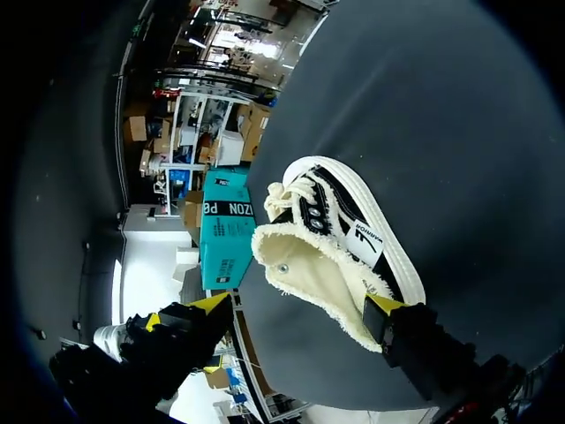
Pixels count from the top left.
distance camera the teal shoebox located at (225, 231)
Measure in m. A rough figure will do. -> Approximately 0.46 meters.
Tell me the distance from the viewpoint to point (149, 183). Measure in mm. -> Approximately 2772 millimeters.
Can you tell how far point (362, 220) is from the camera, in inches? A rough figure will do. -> Approximately 6 inches.
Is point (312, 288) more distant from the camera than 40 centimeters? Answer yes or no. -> No.
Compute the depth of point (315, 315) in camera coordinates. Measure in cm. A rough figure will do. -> Approximately 28 centimeters.
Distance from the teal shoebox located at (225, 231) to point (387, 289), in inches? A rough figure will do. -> Approximately 17 inches.
